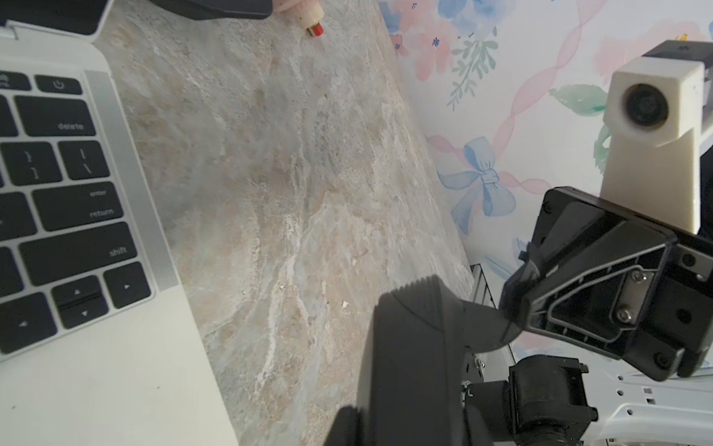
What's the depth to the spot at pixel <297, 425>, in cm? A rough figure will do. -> About 27 centimetres.
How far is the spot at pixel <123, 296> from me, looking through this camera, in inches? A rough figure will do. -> About 8 inches.
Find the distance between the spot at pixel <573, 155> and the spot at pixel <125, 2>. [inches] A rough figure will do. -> About 24 inches.
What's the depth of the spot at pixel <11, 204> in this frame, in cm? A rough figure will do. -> About 17 centimetres.
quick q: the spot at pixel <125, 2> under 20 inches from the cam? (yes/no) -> Yes.
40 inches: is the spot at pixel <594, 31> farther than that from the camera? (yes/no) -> No.
